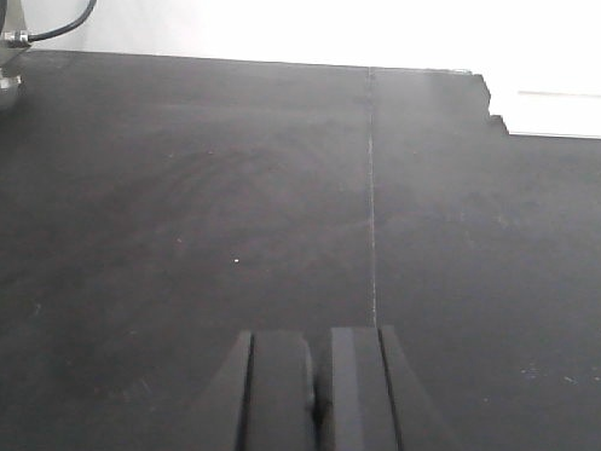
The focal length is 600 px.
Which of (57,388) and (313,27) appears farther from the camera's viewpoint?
(313,27)

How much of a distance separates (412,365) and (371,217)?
154 millimetres

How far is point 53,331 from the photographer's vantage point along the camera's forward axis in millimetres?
346

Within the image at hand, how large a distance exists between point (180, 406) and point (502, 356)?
0.177 metres

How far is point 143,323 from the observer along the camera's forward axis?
35.3 centimetres

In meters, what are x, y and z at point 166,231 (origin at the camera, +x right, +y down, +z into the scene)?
(-0.097, 0.004, 0.434)

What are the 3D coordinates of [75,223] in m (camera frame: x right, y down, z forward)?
(-0.165, -0.002, 0.442)

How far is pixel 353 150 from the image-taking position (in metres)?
0.555

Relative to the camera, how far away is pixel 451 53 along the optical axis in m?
0.764

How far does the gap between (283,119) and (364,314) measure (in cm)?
30.9

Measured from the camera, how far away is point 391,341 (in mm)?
106

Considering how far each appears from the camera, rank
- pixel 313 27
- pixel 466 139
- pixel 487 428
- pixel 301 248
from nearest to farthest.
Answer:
pixel 487 428, pixel 301 248, pixel 466 139, pixel 313 27

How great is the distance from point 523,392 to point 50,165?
41.5cm

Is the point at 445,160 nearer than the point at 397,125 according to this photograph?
Yes

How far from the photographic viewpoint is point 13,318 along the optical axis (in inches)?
13.97

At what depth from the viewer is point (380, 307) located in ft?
1.204

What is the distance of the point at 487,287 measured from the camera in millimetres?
385

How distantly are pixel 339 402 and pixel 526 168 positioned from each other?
19.17 inches

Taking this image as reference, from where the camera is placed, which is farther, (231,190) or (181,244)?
(231,190)

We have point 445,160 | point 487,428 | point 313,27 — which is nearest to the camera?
point 487,428

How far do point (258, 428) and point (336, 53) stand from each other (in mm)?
741

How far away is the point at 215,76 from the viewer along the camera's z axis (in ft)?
2.373

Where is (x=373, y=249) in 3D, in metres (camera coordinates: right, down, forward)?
(0.051, 0.017, 0.419)
